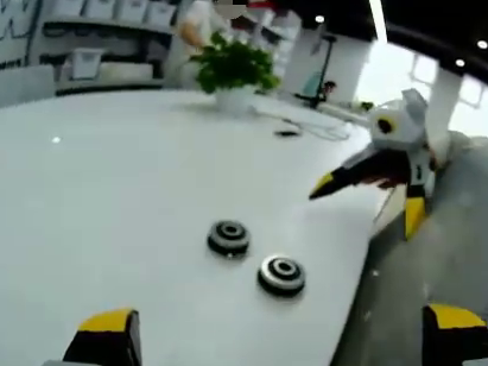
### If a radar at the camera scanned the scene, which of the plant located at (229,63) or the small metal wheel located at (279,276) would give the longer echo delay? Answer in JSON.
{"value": "the plant"}

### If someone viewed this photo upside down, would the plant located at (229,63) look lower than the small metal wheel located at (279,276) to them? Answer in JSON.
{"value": "yes"}

